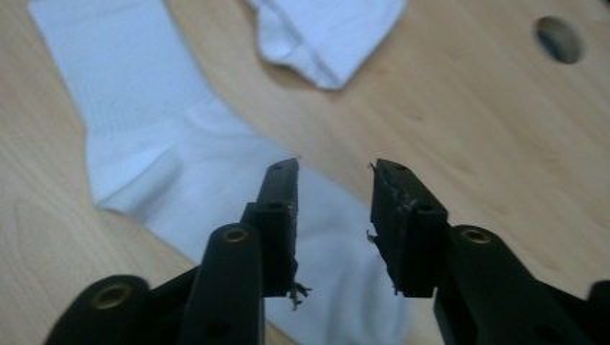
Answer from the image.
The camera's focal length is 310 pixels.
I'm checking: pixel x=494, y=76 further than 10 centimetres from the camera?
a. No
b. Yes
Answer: b
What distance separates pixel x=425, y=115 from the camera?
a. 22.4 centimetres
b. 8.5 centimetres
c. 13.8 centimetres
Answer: a
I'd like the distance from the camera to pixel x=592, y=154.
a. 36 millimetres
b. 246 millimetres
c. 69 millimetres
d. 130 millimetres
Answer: b
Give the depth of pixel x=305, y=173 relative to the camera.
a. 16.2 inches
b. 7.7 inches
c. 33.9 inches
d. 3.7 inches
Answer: b
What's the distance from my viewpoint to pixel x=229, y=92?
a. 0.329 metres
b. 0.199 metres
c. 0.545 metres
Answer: b
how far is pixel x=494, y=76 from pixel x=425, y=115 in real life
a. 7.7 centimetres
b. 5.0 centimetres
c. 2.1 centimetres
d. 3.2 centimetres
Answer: a
